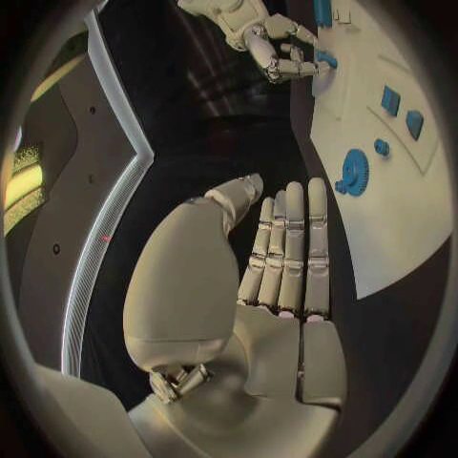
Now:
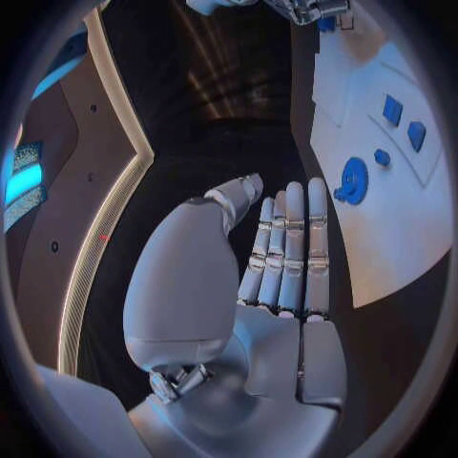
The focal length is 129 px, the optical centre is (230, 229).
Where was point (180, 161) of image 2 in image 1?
[180, 160]
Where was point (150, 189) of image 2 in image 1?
[150, 189]
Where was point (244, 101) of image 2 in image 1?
[243, 99]
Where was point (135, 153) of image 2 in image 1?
[135, 153]
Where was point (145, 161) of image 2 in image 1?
[145, 162]
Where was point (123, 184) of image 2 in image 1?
[123, 185]
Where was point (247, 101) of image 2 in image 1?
[246, 98]
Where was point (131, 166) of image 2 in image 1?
[131, 167]
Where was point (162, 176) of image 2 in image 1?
[162, 176]
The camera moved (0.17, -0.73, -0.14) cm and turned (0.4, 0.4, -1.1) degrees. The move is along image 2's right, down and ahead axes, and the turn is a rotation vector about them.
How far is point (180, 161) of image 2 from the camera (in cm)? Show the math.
Same point in image 1: (180, 160)
Lens distortion: too large to triangulate
Estimated depth ≈ 111.6 cm
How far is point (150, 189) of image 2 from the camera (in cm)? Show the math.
Same point in image 1: (150, 189)
Lens distortion: too large to triangulate
Estimated depth ≈ 105.3 cm
